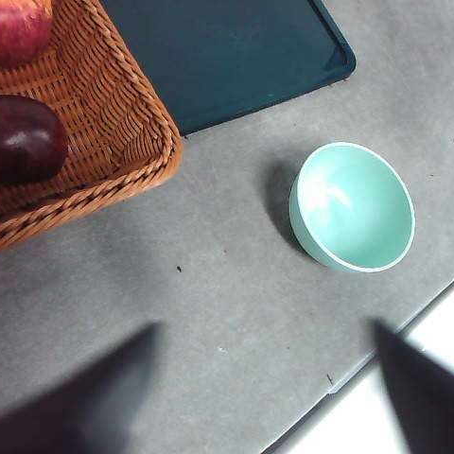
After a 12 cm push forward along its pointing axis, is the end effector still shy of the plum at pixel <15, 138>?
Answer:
Yep.
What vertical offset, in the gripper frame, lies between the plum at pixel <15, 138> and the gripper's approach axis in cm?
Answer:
up: 3.0
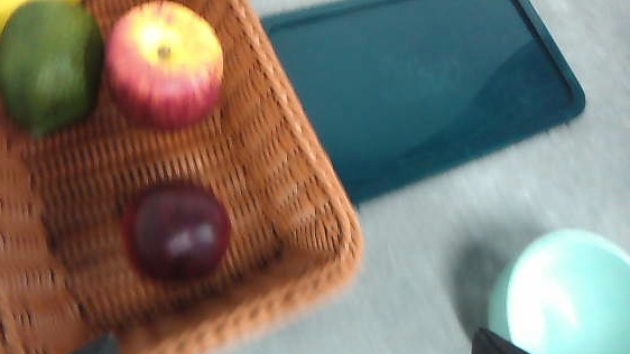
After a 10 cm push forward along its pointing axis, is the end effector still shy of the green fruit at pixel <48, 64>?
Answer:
Yep.
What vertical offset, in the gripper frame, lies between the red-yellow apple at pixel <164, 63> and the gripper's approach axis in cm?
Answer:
up: 5.5
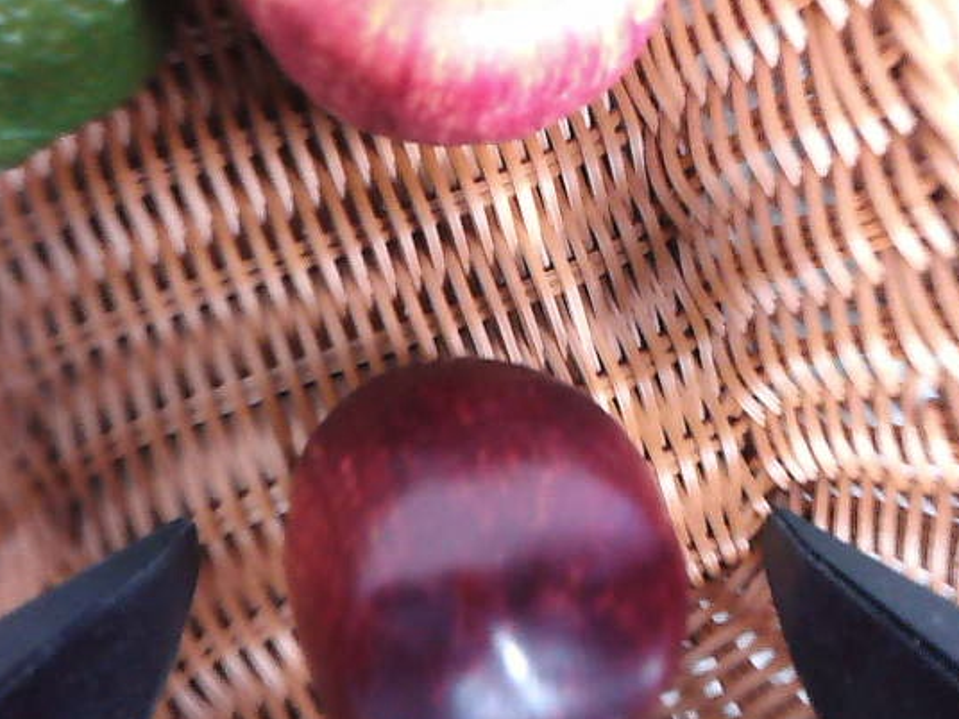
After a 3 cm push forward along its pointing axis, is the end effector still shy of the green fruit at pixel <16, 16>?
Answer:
Nope.
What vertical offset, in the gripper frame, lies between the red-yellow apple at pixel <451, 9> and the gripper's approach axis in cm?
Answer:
up: 7.4
